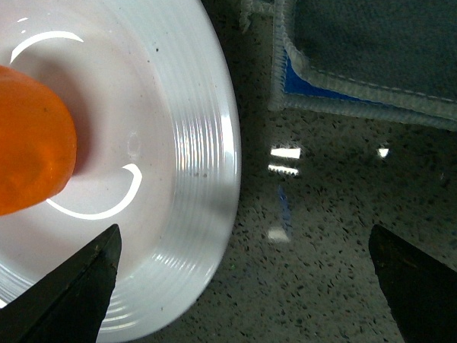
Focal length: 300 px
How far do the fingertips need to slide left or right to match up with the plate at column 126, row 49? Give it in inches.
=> Left: 1.8 inches
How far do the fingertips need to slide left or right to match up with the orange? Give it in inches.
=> Left: 3.4 inches
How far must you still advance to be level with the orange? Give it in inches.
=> ~1.4 inches
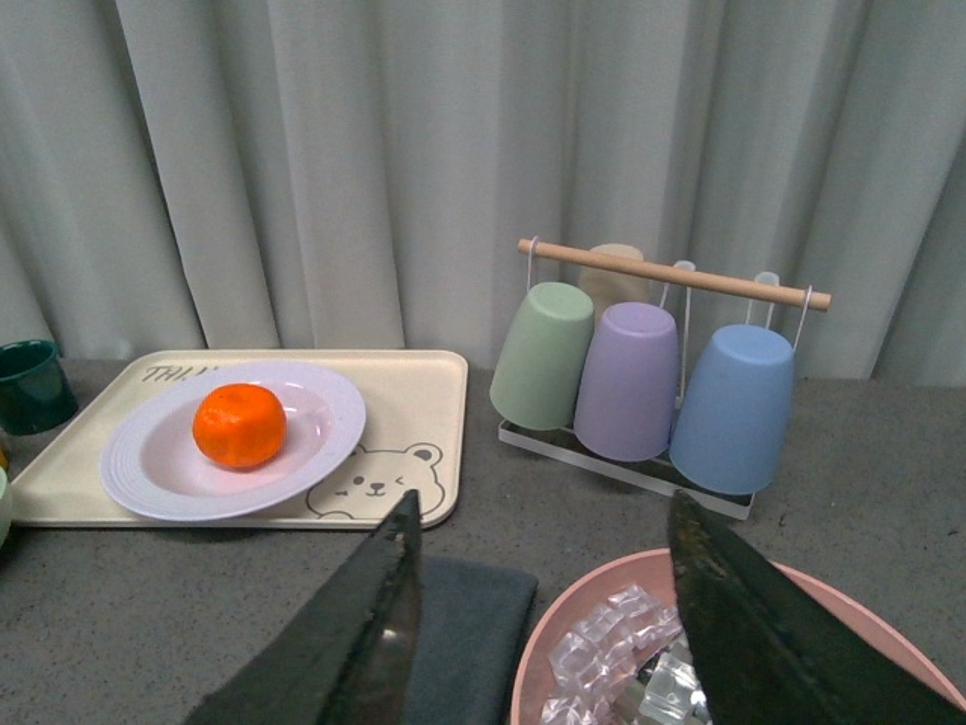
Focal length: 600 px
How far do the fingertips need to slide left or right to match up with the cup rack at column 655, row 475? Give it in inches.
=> Right: 5.4 inches
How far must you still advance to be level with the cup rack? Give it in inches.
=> ~12.6 inches
